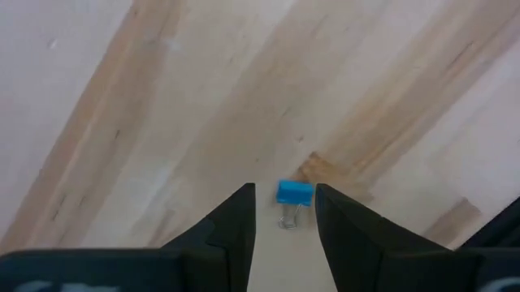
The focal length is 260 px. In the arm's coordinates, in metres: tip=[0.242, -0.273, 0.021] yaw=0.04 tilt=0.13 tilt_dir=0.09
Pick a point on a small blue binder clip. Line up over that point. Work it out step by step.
Small blue binder clip: at (294, 193)
Spot straight below the gripper: (278, 176)
Error right in the picture: about 0.007 m
Error up in the picture: about -0.006 m
Picture right, in the arm's axes = (cos(yaw), sin(yaw)) = (cos(0.04), sin(0.04)) = (0.999, 0.040)
Picture up, in the arm's axes = (-sin(yaw), cos(yaw)) = (-0.040, 0.999)
Move = error right * picture right + error up * picture up = 0.007 * (0.999, 0.040) + (-0.006) * (-0.040, 0.999) = (0.007, -0.006) m
Goal = tip + move = (0.242, -0.273) + (0.007, -0.006) = (0.249, -0.279) m
Length of the move = sqrt(0.007^2 + (-0.006)^2) = 0.009 m
Already lined up (within 0.02 m)? 0.009 < 0.02, so yes
